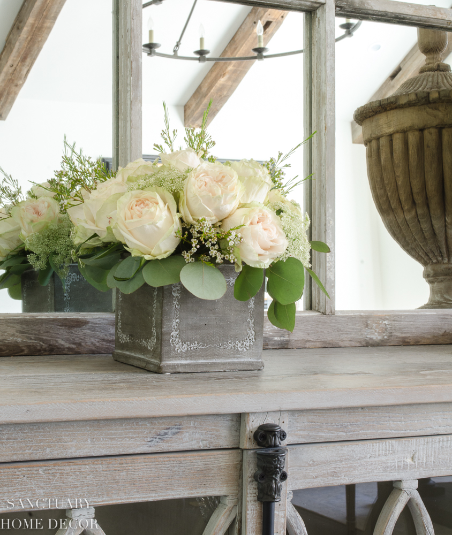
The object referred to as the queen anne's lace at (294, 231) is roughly 0.097 m long.
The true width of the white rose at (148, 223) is 0.091 m.
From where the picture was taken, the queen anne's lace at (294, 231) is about 1.085 m away.
